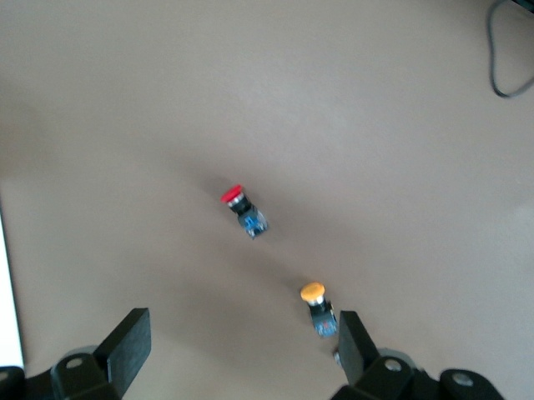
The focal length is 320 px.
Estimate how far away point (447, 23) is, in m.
0.447
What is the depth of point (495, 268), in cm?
50.6
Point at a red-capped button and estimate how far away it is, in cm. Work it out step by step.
Location: (236, 191)
Edge pixels: (221, 201), (241, 187)
Span in the image = sqrt((241 - 221)^2 + (201 - 187)^2) = 24 px
Physical span: about 3.7 cm
Depth = focal length * physical span / span in the image = 320 * 3.7 / 24 = 49.3 cm
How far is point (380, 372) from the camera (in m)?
0.102
